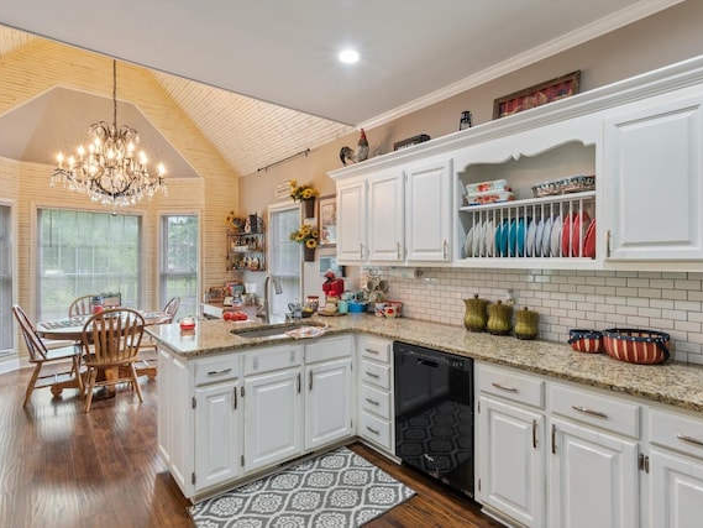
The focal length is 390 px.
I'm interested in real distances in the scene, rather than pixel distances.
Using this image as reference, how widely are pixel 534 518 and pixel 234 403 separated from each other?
5.88ft

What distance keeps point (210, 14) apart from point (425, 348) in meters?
2.33

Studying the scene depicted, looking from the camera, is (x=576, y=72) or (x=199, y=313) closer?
(x=576, y=72)

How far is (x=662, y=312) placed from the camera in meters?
2.03

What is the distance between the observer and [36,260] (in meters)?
5.49

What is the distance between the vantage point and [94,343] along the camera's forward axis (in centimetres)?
398

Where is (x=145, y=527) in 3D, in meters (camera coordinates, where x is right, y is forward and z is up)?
(-1.14, 2.17, -1.46)

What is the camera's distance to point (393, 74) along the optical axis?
2.89m

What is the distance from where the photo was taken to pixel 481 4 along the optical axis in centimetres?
208

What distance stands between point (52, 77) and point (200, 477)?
5300 millimetres

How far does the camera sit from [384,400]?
282 cm

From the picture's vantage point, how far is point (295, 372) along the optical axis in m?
2.74

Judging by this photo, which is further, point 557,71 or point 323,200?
point 323,200

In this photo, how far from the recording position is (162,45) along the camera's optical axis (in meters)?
2.48

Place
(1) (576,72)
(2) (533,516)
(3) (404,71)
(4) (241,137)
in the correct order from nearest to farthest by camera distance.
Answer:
(2) (533,516)
(1) (576,72)
(3) (404,71)
(4) (241,137)

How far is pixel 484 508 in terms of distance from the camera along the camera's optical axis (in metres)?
2.21

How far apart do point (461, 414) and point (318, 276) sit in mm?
2681

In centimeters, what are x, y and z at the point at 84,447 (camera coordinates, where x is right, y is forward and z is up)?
(-211, 312, -145)

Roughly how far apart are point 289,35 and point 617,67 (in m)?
1.94

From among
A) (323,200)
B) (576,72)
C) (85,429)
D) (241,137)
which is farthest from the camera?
(241,137)

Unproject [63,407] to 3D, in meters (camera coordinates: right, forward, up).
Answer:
(-2.91, 4.00, -1.45)

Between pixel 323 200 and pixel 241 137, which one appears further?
pixel 241 137

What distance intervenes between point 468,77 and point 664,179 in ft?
5.37
